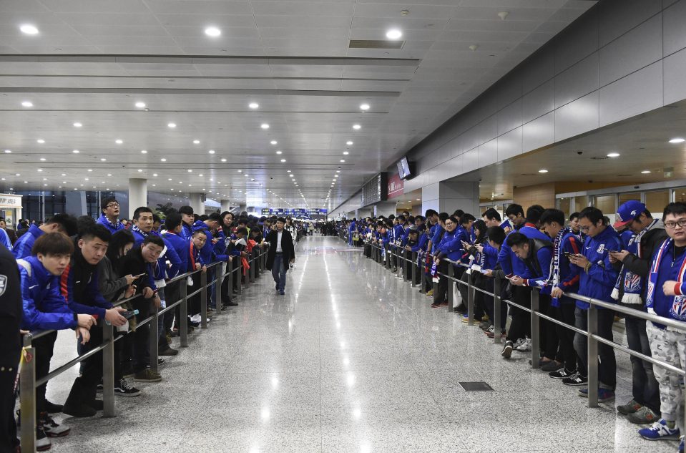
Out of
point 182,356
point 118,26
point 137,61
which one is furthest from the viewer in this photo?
point 137,61

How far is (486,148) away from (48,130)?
13124mm

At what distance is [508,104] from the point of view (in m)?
10.1

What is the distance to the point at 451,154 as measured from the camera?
1450 centimetres

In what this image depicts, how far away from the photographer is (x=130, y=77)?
30.8ft

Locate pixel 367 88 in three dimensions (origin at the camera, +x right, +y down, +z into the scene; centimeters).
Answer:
(53, -298, 1030)

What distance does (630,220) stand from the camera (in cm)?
429

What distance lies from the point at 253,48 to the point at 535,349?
625 cm

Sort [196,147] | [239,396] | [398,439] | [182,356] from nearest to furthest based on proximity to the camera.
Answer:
1. [398,439]
2. [239,396]
3. [182,356]
4. [196,147]

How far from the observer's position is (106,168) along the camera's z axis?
24703 millimetres

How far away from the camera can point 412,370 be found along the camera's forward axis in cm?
511

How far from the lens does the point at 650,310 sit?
11.1 feet

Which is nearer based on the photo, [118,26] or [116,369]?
[116,369]

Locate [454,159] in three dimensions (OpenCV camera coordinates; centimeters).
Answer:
(333, -199, 1425)

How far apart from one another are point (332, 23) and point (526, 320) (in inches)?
192

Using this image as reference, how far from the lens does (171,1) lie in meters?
6.20

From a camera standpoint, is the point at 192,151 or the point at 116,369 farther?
the point at 192,151

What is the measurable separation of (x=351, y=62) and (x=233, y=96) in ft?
11.1

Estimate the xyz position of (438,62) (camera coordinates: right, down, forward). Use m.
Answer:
(1.73, -2.99, 8.70)

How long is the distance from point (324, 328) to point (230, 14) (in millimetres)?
4667

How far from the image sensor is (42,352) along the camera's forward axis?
136 inches

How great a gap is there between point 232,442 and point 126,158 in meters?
20.1

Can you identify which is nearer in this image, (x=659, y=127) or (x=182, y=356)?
(x=182, y=356)
